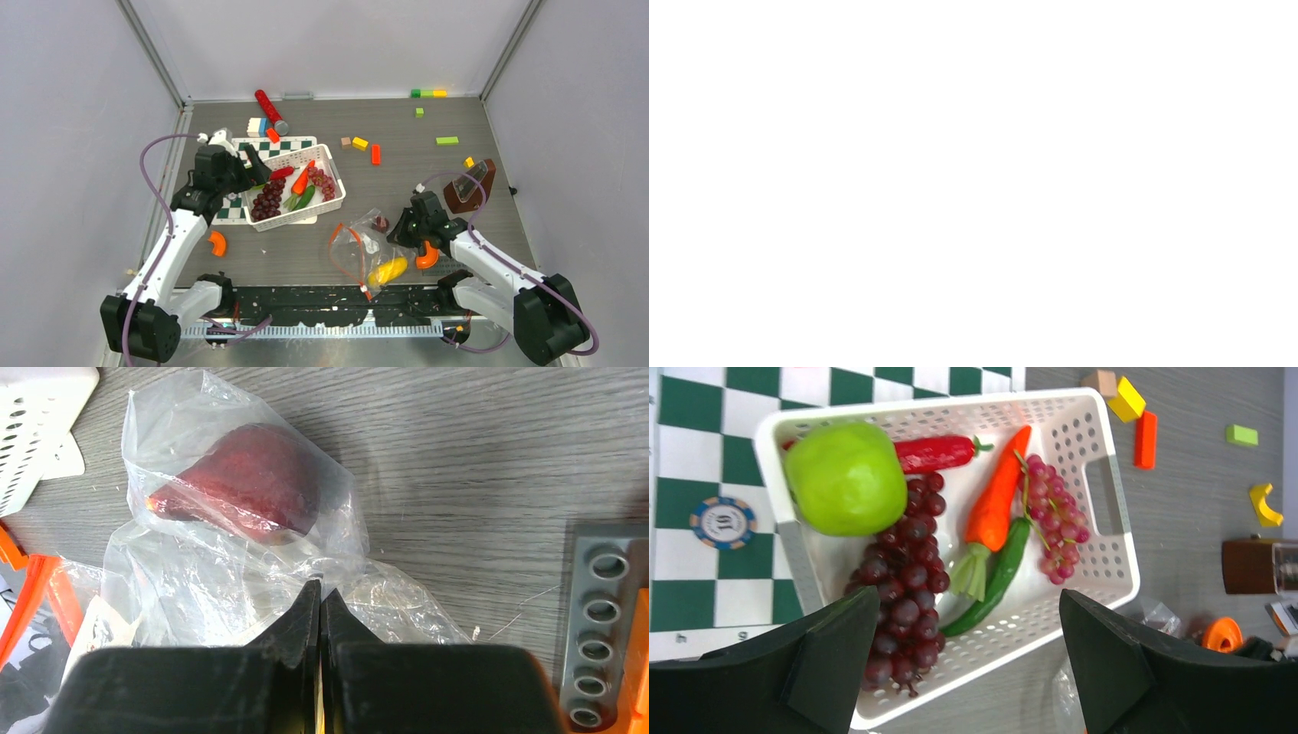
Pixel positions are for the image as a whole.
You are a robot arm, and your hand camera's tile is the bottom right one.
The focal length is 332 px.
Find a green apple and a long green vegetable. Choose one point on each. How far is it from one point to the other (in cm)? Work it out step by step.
Green apple: pixel (846, 478), depth: about 19.2 cm
Long green vegetable: pixel (996, 585), depth: about 31.8 cm
Offset in the image plane: about 12.3 cm
Depth offset = 31.8 - 19.2 = 12.6 cm
Straight-line distance = sqrt(offset in the image plane^2 + depth offset^2) = sqrt(12.3^2 + 12.6^2) = 17.6 cm
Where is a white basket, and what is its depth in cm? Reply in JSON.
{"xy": [1115, 512], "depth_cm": 32.9}
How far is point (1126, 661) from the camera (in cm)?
8.4
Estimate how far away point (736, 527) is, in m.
0.254
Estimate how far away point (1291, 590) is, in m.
0.495
